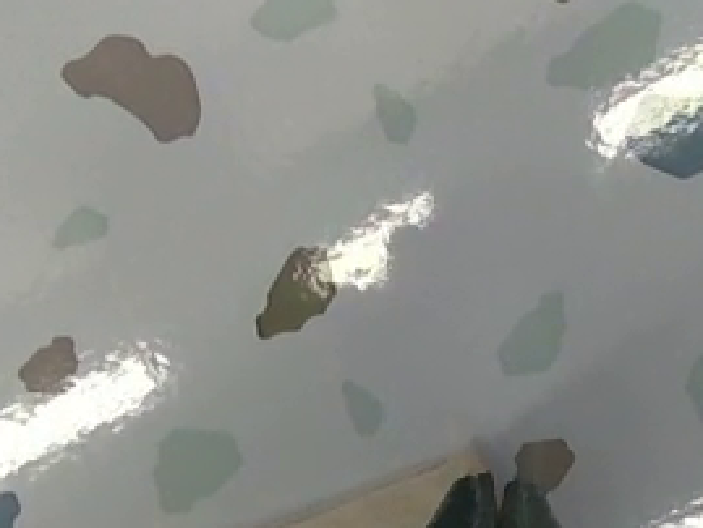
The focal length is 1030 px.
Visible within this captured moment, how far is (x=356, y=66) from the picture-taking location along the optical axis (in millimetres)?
149

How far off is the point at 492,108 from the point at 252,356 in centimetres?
5.0

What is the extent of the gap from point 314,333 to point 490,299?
0.026 meters

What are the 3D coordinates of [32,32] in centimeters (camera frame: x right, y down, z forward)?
(-4.3, -3.2, 15.5)

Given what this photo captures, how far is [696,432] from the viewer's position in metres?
0.148

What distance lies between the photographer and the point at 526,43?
0.480 feet

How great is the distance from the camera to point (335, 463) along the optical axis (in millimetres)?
155

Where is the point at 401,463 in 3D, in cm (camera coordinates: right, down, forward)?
(0.7, 3.0, 15.4)

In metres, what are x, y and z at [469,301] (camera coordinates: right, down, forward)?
(0.017, 0.006, 0.150)

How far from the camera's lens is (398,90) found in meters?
0.149

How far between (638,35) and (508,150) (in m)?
0.024

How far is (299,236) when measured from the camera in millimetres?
153

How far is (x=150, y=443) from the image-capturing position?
0.519ft

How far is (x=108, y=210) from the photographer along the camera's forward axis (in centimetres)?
15.6

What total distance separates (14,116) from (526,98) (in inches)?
2.84

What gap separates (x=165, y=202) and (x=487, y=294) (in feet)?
0.157

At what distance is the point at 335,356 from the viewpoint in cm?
15.4

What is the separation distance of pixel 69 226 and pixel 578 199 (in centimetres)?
7.3
